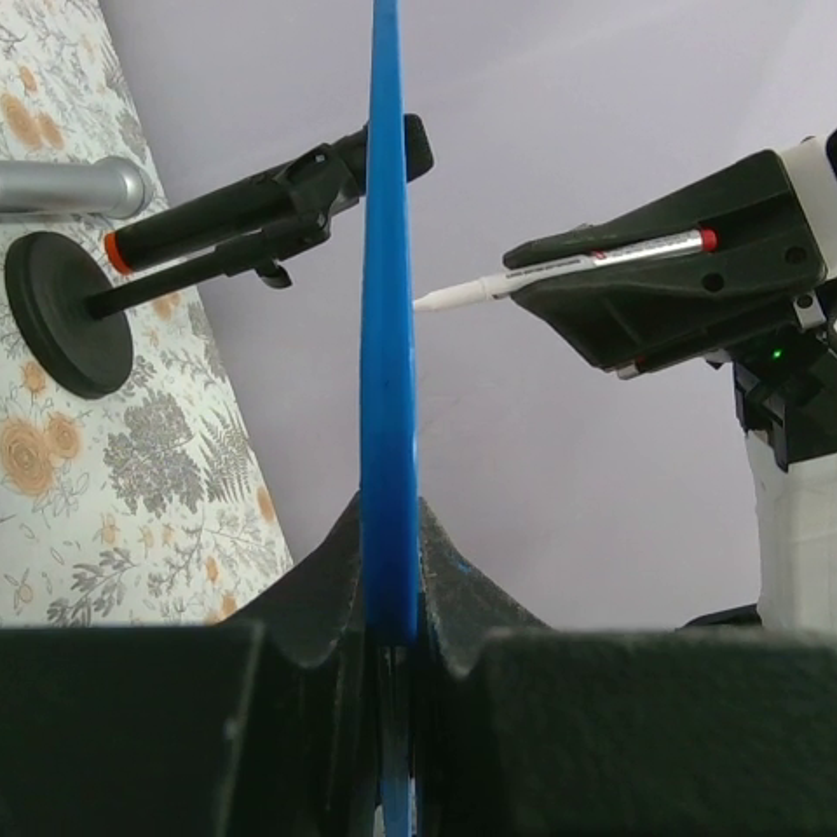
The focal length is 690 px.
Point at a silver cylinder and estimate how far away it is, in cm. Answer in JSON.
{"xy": [110, 187], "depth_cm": 51.3}
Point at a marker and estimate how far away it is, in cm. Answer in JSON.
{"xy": [691, 243], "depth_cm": 27.5}
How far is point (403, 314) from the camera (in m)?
0.090
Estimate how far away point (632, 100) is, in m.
0.725
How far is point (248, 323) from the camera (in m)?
0.778
